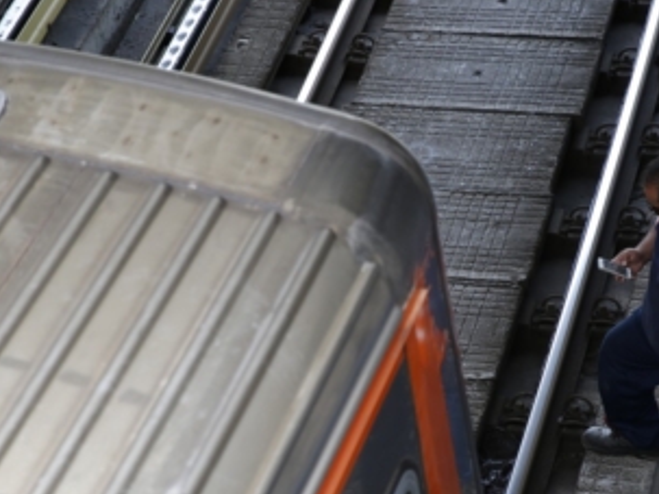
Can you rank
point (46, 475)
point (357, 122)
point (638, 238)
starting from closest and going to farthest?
point (46, 475), point (357, 122), point (638, 238)

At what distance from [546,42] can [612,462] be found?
268cm

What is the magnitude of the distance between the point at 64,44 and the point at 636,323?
13.9ft

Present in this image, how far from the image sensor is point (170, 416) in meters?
3.20

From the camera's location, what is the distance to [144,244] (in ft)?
11.6

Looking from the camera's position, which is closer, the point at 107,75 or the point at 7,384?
the point at 7,384

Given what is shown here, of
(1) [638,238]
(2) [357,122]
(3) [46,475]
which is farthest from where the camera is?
(1) [638,238]

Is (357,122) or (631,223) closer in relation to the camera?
(357,122)

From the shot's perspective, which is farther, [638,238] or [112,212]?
[638,238]

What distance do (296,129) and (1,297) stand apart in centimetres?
73

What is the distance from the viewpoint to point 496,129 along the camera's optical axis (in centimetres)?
831

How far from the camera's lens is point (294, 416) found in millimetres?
3257

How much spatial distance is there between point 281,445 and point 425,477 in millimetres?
722

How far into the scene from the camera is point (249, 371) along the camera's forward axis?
329 cm

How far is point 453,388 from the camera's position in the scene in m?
4.01

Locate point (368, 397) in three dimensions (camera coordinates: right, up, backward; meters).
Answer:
(0.08, -0.29, -3.43)

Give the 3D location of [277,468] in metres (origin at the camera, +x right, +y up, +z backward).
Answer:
(-0.09, -0.40, -3.16)

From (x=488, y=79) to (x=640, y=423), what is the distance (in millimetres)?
2462

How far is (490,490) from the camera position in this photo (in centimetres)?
690

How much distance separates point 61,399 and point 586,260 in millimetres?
4480

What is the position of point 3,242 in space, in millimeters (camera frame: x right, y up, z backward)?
(-659, 8, -3575)

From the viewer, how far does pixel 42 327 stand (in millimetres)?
3396

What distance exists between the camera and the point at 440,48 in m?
8.81
